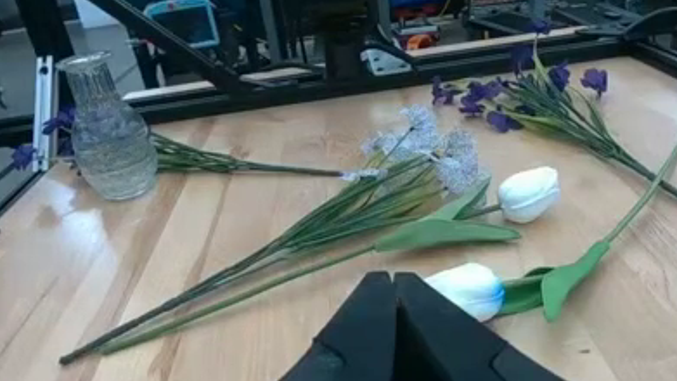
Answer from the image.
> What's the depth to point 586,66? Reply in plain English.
The depth of point 586,66 is 69.1 cm.
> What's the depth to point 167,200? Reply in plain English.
The depth of point 167,200 is 52.5 cm.
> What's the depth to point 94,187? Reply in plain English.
The depth of point 94,187 is 54.5 cm.
